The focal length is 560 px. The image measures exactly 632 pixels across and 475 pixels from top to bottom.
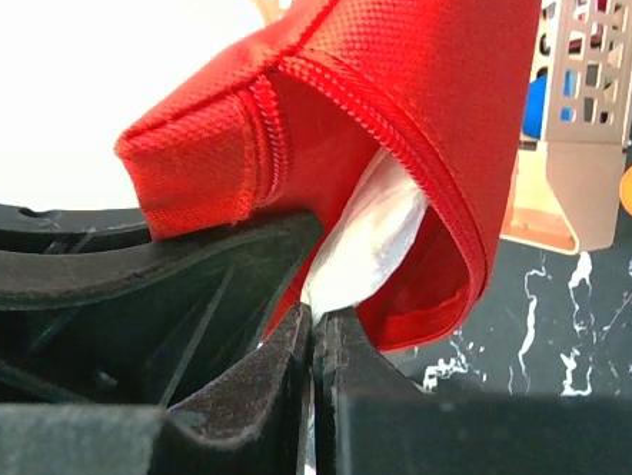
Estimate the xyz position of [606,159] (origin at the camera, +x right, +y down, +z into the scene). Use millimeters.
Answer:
(181, -49, 339)

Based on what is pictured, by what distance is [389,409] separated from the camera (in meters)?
0.034

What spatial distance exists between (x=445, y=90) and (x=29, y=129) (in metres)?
0.541

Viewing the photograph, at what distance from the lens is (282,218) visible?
0.170 metres

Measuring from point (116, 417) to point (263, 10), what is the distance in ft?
1.828

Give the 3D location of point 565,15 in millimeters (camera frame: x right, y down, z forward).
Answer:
(133, -119, 293)

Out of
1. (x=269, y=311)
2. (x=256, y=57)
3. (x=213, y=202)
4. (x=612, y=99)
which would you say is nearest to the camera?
(x=256, y=57)

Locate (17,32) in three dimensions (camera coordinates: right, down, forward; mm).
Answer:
(-275, -189, 534)

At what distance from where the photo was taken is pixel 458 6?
0.365ft

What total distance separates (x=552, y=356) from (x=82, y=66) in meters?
0.508

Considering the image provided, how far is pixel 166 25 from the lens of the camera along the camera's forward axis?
0.600m

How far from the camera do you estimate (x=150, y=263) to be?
0.455 ft

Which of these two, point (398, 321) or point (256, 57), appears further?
point (398, 321)

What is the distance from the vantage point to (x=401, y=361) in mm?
558

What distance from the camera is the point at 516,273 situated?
43.2cm

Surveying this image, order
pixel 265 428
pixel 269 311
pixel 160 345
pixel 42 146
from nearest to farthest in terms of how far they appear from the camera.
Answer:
pixel 265 428 < pixel 160 345 < pixel 269 311 < pixel 42 146

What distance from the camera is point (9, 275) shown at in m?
0.113

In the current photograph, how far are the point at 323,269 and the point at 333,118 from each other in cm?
3.7

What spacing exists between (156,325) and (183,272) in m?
0.016

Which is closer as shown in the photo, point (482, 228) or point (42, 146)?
point (482, 228)

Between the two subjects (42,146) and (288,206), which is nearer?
(288,206)

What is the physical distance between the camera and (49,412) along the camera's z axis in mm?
34

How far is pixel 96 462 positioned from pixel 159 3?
0.632 metres
